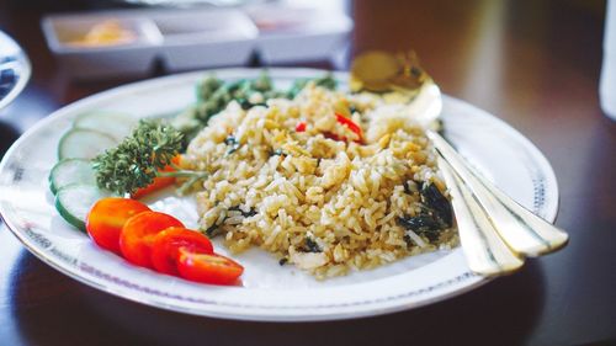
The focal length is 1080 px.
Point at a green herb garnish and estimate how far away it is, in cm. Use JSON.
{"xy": [142, 159], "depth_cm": 53.0}
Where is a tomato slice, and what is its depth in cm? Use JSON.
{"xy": [208, 267], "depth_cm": 46.0}
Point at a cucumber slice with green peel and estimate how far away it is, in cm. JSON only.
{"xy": [107, 123], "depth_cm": 59.0}
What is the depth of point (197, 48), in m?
0.717
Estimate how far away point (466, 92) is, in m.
0.707
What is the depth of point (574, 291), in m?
0.485
